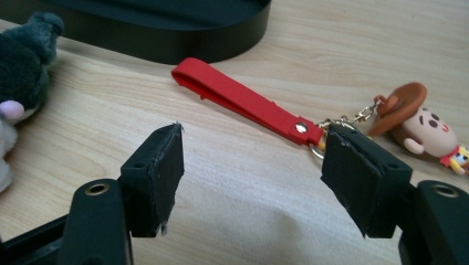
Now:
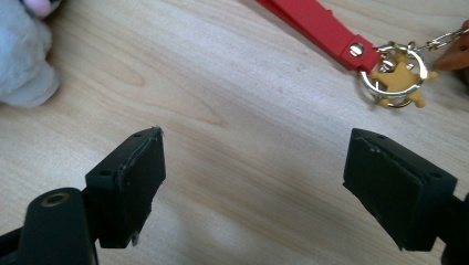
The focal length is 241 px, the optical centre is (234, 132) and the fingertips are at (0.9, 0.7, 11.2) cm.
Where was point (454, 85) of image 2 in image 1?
[391, 148]
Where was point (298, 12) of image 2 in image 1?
[247, 104]
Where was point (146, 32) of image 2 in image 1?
[113, 130]
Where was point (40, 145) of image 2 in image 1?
out of view
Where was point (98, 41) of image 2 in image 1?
[65, 141]
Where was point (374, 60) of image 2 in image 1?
[318, 133]
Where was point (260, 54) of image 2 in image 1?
[219, 140]
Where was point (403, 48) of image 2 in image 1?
[338, 122]
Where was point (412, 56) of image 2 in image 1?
[347, 128]
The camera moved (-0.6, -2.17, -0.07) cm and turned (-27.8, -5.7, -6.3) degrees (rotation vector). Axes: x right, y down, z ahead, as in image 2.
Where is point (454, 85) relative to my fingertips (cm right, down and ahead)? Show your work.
In image 1: (391, 148)
Lens distortion: small
With the camera's turn undone = (391, 148) rotated by (27.8, 5.7, 6.3) degrees = (446, 44)
Disparity in y = 44 - 85 = -41 px
Pixels from centre = 44 - 132 = -88 px
Depth = (focal length * move down - pixels from centre * move ahead) / disparity = (241 * (-2.17) - (-88) * (-0.07)) / (-41) = (-522.97 - 6.16) / (-41) = -529.13 / (-41) = 12.9 cm
Right of the camera = (x - centre x) * depth / focal length = (454 - 234) * 12.9 / 241 = 11.8 cm
Down from the camera = (y - centre y) * depth / focal length = (85 - 132) * 12.9 / 241 = -2.5 cm
Offset = (right, down, depth) - fingertips = (11.8, -2.5, 12.9) - (0.9, 0.7, 11.2) = (10.9, -3.2, 1.7) cm
Would the fingertips close on that exact spot? no
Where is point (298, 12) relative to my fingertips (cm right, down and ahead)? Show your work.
In image 1: (247, 104)
Lens distortion: small
With the camera's turn undone = (247, 104) rotated by (27.8, 5.7, 6.3) degrees = (288, -31)
Disparity in y = -31 - 12 = -43 px
Pixels from centre = -31 - 132 = -163 px
Depth = (focal length * move down - pixels from centre * move ahead) / disparity = (241 * (-2.17) - (-163) * (-0.07)) / (-43) = (-522.97 - 11.41) / (-43) = -534.38 / (-43) = 12.4 cm
Right of the camera = (x - centre x) * depth / focal length = (298 - 234) * 12.4 / 241 = 3.3 cm
Down from the camera = (y - centre y) * depth / focal length = (12 - 132) * 12.4 / 241 = -6.2 cm
Offset = (right, down, depth) - fingertips = (3.3, -6.2, 12.4) - (0.9, 0.7, 11.2) = (2.4, -6.9, 1.2) cm
Would the fingertips close on that exact spot? no
